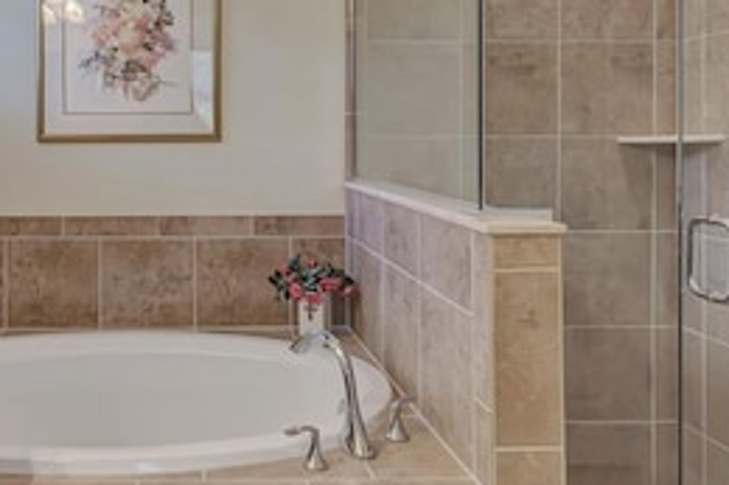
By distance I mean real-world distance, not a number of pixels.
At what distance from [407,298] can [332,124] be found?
80 centimetres

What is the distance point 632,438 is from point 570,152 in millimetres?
942

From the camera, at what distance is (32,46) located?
7.43 feet

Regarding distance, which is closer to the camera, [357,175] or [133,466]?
[133,466]

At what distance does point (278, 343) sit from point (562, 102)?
4.05ft

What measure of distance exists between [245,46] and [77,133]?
26.2 inches

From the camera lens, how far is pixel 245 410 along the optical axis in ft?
7.68

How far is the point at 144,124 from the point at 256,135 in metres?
0.40

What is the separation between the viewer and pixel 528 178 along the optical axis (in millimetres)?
2260

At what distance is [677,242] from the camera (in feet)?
8.49

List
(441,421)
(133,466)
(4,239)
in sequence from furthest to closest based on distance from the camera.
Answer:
(4,239), (441,421), (133,466)

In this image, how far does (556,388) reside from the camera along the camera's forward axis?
1.64 meters

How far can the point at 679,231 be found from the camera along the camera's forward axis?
2533mm

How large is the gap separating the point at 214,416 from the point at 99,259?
0.65 metres

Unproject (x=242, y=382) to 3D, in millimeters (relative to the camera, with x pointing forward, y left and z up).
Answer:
(2352, 406, -434)

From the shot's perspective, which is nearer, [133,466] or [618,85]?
[133,466]

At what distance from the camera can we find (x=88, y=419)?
2246 millimetres

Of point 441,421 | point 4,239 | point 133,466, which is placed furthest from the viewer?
point 4,239

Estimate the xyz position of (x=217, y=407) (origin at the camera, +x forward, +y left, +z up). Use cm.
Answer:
(235, 49, -51)

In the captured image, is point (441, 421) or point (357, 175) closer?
point (441, 421)

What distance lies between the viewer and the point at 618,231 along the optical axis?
2.67 metres

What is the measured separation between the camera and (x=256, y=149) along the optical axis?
2531 mm

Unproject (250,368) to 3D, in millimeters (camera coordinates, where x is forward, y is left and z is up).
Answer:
(2352, 380, -389)
